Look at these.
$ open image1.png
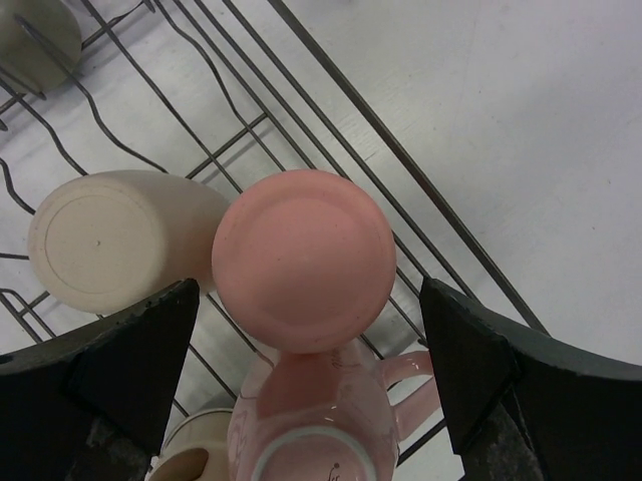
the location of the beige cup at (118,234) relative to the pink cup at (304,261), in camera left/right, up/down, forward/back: 2.8in to the left, 0.3in up and 0.9in forward
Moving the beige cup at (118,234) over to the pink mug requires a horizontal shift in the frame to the right.
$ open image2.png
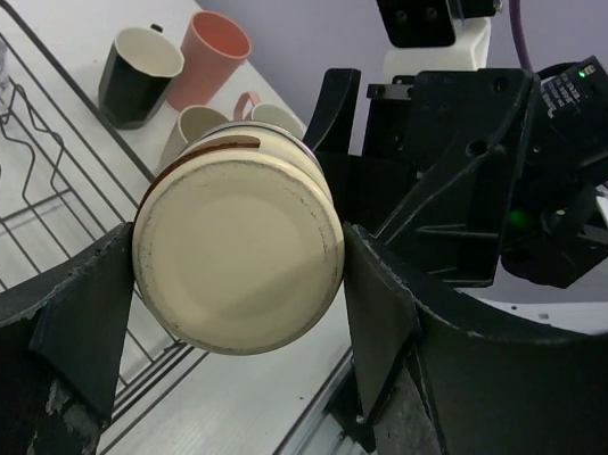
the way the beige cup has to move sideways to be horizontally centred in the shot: right.
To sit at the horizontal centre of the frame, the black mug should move right.
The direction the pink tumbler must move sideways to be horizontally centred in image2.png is right.
